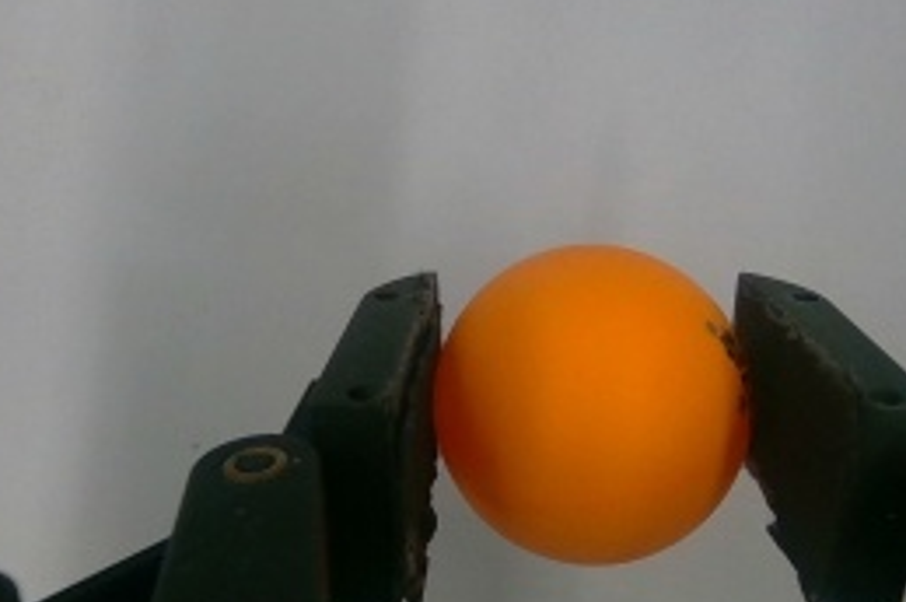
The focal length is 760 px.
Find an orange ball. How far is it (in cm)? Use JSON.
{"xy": [589, 404], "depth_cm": 7.3}
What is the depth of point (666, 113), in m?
0.173
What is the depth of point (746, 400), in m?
0.083
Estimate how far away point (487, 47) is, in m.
0.178
